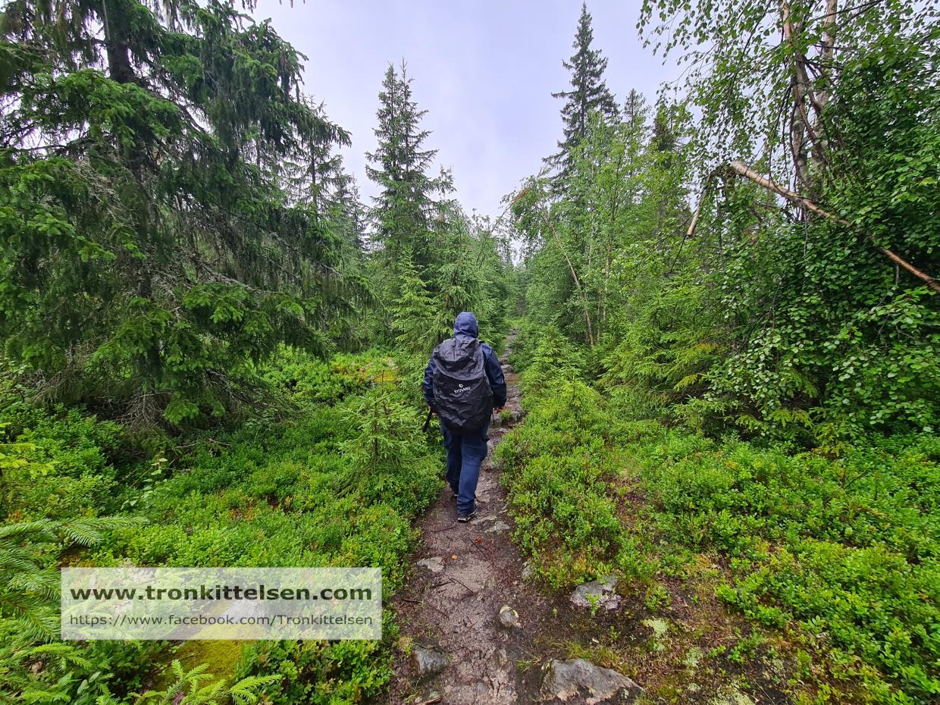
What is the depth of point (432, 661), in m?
3.012
